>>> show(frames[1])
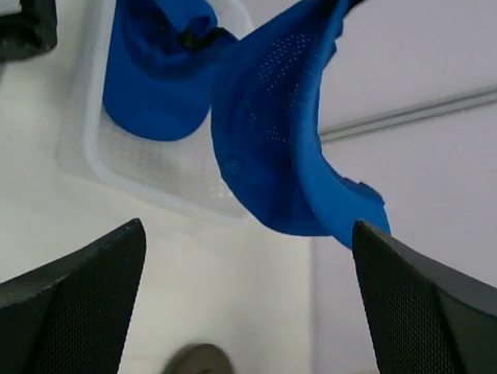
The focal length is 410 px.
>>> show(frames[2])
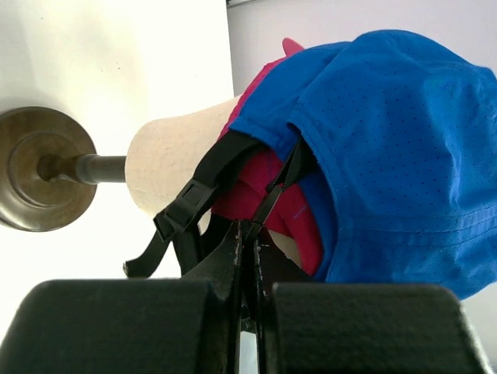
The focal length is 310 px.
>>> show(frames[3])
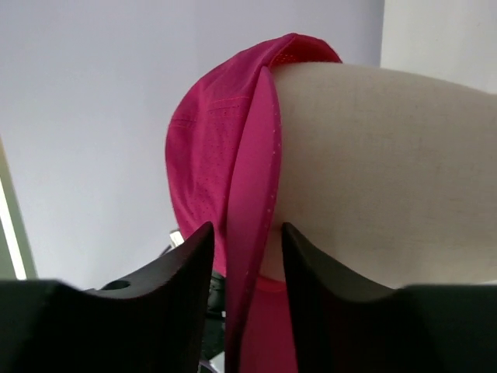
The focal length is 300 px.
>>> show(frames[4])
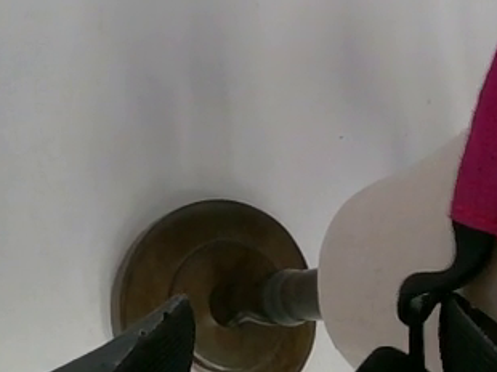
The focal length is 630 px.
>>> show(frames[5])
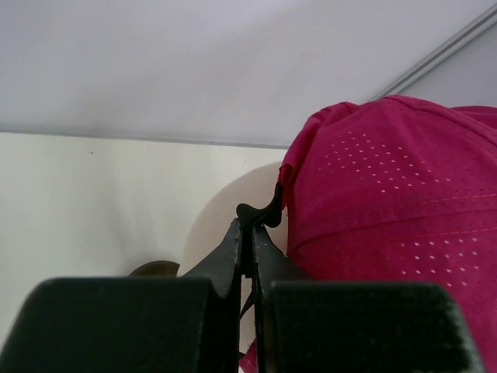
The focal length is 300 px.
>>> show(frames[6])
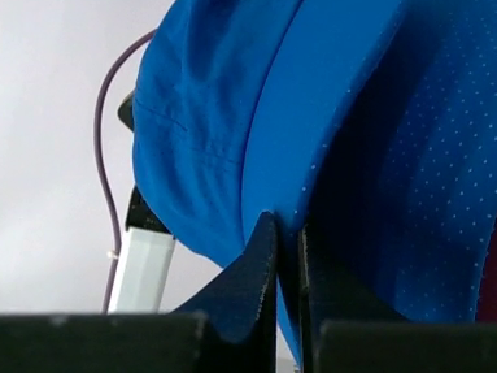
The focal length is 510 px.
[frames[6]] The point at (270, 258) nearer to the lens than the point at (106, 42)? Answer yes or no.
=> yes
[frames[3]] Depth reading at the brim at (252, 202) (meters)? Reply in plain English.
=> The camera is 0.118 m from the brim at (252, 202).
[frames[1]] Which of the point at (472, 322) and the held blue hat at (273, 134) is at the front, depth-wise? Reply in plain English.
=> It looks like the point at (472, 322) is nearer.
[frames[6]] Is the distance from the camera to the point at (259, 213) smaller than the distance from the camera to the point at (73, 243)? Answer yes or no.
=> yes
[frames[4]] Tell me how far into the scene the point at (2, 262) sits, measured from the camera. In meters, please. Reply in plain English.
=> Close to 0.405 m.
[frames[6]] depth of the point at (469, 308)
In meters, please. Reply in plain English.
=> Roughly 0.118 m.
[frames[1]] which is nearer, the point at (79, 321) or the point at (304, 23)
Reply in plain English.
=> That's the point at (79, 321).
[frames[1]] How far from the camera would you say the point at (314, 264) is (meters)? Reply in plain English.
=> 0.913 m from the camera.
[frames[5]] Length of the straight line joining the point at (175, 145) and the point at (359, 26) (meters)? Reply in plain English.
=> My estimate is 0.451 m.
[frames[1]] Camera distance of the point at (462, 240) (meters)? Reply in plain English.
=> 0.764 m from the camera.
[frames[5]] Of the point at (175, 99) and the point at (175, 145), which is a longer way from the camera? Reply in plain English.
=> Looks like the point at (175, 145).
